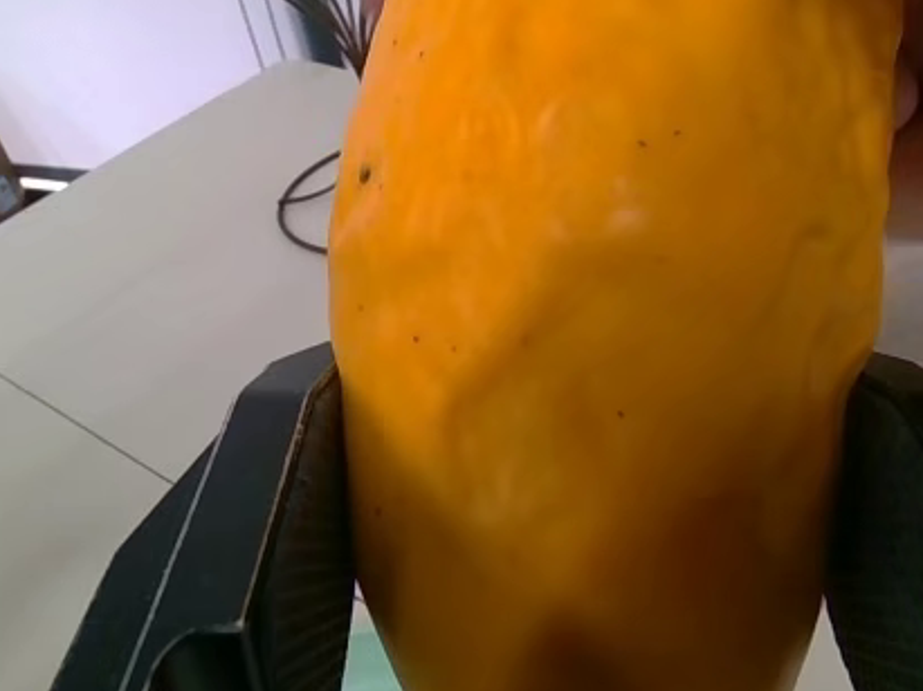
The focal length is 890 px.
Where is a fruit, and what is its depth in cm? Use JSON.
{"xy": [611, 342], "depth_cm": 6.4}
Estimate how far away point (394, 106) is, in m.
0.074
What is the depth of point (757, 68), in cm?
6.5
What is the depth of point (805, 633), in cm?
7.7
